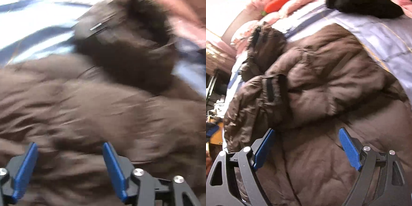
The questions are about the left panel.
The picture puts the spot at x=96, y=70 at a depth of 31.1 centimetres.
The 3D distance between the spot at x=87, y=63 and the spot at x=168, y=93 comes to 22.3 centimetres.
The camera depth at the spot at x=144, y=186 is 6.8 centimetres.
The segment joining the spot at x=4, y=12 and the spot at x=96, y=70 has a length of 46.4 centimetres.
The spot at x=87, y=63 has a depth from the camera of 31.9 centimetres.
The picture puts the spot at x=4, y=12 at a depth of 38.4 centimetres.
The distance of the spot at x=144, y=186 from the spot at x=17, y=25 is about 51.6 centimetres.
